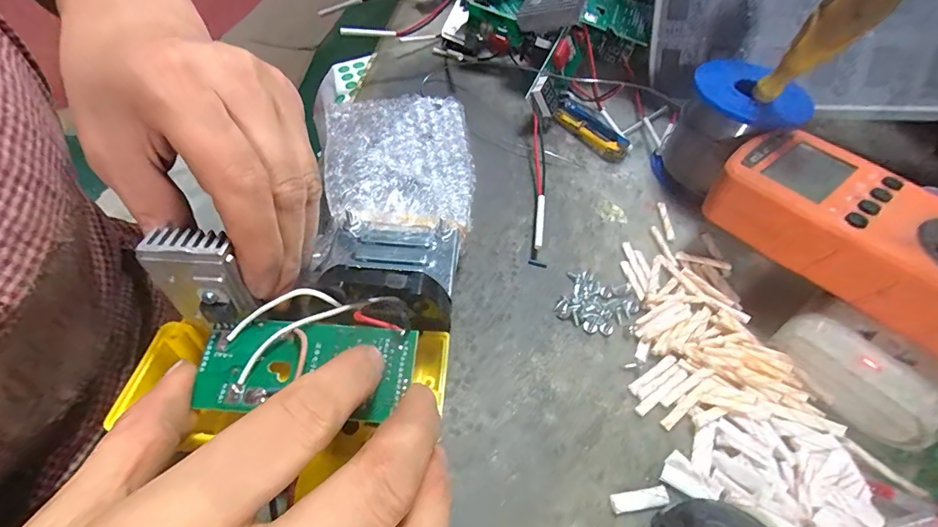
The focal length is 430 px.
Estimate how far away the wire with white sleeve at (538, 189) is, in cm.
26.7
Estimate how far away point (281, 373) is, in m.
0.151
